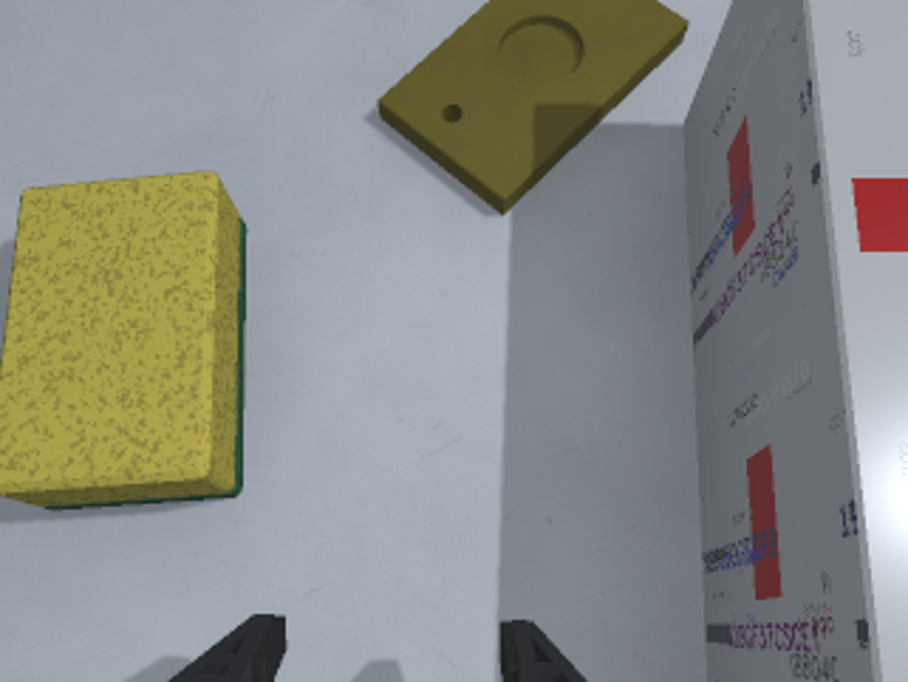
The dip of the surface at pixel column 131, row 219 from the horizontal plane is 0 deg.
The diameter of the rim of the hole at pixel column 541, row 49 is 2.6 centimetres.
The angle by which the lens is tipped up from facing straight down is 22 deg.
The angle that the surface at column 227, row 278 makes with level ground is 89 deg.
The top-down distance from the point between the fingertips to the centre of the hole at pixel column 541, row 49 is 17.5 centimetres.
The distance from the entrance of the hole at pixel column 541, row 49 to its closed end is 0.4 centimetres.
